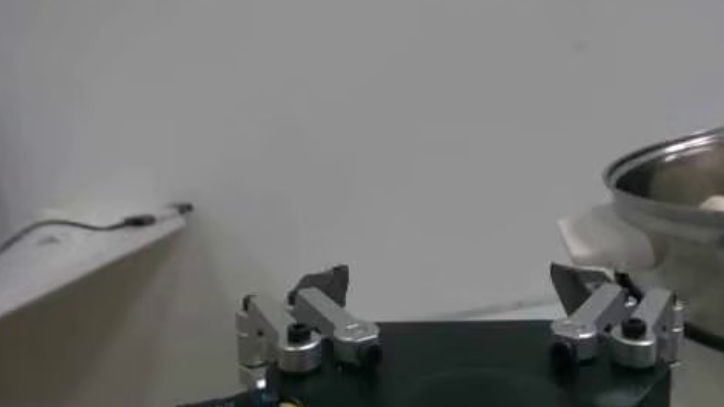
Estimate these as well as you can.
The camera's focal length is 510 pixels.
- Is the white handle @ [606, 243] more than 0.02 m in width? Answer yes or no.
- yes
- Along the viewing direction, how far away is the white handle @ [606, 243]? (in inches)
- Close to 11.7 in.
